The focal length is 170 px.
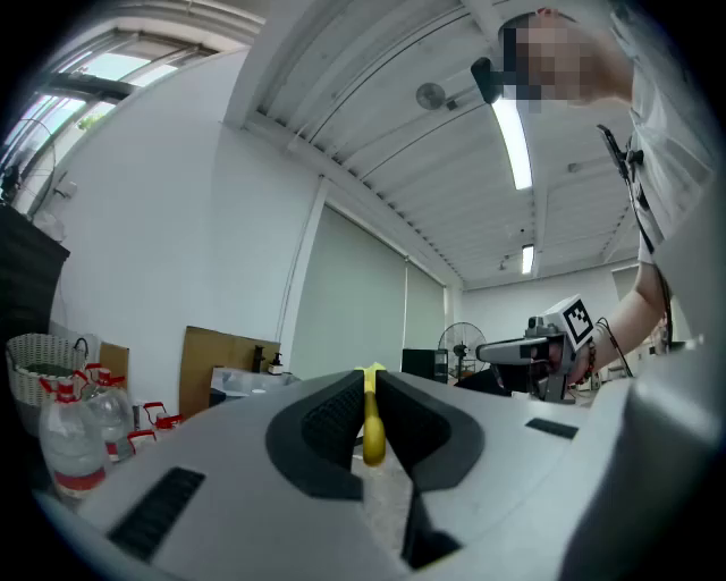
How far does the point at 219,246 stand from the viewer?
0.93 metres

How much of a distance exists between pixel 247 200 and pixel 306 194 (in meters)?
0.60

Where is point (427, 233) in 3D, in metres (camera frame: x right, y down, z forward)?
(1.123, -1.032, 2.980)

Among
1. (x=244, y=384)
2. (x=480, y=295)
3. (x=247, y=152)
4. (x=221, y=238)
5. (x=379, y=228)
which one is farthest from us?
(x=480, y=295)

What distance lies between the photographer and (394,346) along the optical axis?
2.45 m

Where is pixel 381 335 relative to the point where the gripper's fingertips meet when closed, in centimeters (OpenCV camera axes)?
(20.4, 58.4, 218.0)

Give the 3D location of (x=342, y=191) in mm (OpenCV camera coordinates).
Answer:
(-289, -1169, 1870)

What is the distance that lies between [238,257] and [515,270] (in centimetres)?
562.4

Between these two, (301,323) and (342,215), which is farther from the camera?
(342,215)

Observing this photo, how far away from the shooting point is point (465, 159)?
1495mm

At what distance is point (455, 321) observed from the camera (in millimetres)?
4023

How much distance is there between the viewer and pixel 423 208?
2.39 meters

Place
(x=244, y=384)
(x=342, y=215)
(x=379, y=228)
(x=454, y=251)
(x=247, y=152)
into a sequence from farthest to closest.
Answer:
(x=454, y=251), (x=379, y=228), (x=342, y=215), (x=247, y=152), (x=244, y=384)

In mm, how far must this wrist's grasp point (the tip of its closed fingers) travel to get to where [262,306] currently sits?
1242

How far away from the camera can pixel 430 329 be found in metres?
3.42

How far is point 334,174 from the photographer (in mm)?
1741

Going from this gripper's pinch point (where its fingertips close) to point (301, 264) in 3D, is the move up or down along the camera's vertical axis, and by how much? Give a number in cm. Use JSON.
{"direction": "up", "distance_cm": 25.3}

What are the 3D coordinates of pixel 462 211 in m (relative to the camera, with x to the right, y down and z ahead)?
(1.476, -1.192, 2.302)

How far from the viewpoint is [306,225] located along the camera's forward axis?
4.825 ft

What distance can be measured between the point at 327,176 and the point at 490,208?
234.3 centimetres

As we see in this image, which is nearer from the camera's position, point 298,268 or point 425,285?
point 298,268

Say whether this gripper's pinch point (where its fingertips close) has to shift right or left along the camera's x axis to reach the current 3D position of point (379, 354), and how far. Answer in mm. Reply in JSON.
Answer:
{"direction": "right", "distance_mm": 168}

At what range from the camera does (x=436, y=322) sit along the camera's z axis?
3689mm

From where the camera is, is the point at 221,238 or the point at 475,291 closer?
the point at 221,238

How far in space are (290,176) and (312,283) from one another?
3.594 feet

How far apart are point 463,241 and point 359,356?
285.8 cm

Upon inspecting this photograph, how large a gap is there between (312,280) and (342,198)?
1091 mm
